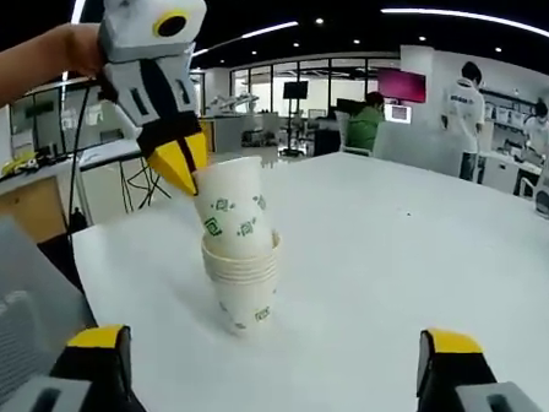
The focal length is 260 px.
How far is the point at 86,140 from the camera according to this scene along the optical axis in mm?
4478

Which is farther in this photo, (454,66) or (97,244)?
(454,66)

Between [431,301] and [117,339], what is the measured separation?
35.0cm

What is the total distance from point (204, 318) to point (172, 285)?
8.2 centimetres

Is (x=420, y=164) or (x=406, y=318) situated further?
(x=420, y=164)

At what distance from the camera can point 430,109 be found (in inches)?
155.37

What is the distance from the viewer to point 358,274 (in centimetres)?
35.4

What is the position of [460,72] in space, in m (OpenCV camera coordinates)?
(3.519, -2.536, 3.469)

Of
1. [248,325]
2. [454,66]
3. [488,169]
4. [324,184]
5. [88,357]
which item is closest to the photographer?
[88,357]

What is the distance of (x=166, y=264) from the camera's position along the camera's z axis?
37.1cm

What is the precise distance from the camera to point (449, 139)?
92.7cm

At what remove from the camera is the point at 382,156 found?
3.741ft

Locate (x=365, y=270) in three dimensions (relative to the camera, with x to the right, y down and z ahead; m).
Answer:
(0.136, 0.096, 0.361)

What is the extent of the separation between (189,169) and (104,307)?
9.16 inches

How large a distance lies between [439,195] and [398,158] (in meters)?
0.446

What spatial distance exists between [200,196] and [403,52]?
216.93 inches

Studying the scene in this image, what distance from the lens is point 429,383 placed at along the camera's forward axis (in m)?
0.062

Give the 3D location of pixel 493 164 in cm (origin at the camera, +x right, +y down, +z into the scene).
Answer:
(217.1, -41.6, 185.8)

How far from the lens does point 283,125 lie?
530.9 cm

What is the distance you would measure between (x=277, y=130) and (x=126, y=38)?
212.60 inches

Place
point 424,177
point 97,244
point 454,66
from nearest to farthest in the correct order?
point 97,244
point 424,177
point 454,66

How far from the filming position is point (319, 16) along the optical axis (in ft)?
11.364

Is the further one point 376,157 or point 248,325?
point 376,157
